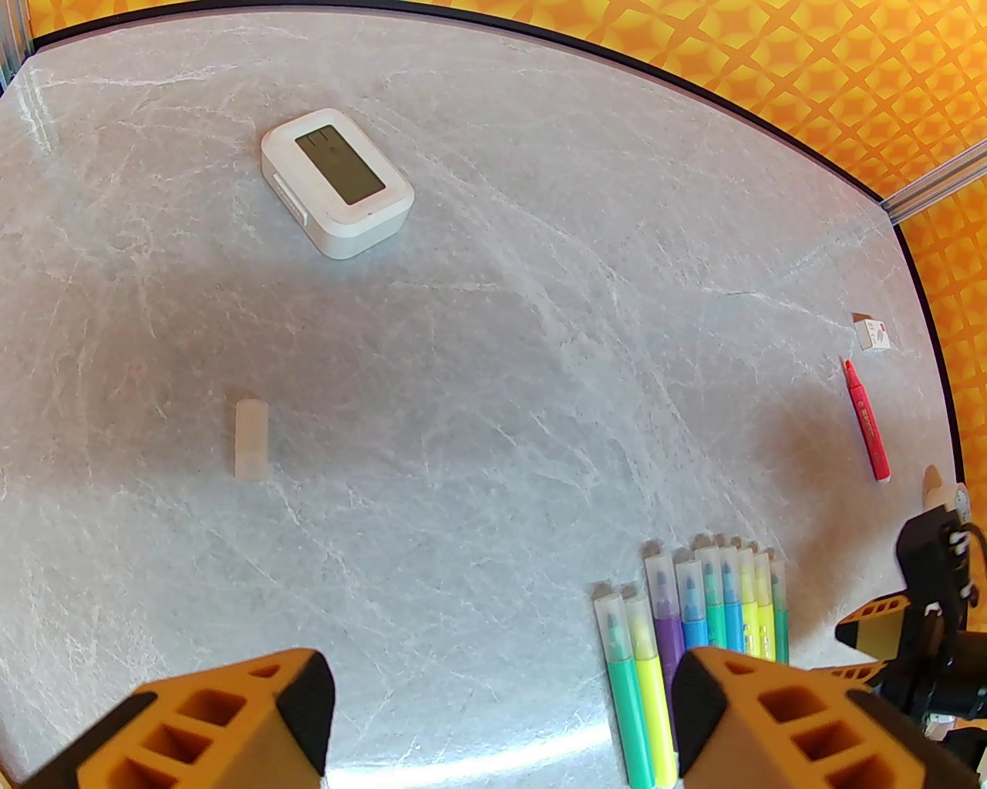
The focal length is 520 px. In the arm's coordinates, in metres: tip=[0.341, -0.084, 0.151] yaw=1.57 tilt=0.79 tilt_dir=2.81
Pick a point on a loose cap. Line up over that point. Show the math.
Loose cap: pixel (250, 439)
Where the gripper would land: (365, 593)
Error right in the picture ≈ -0.056 m
Error up in the picture ≈ 0.067 m
Picture right, in the arm's axes = (cos(yaw), sin(yaw)) = (cos(1.57), sin(1.57)) = (0.001, 1.000)
Picture up, in the arm's axes = (-sin(yaw), cos(yaw)) = (-1.000, 0.001)
Move = error right × picture right + error up × picture up = -0.056 × (0.001, 1.000) + 0.067 × (-1.000, 0.001) = (-0.067, -0.056) m
Goal = tip + move = (0.341, -0.084) + (-0.067, -0.056) = (0.274, -0.140) m
Distance to move = √((-0.067)² + (-0.056)²) = 0.087 m
Lined up before the move (within 0.02 m)? 0.087 ≥ 0.02, so no
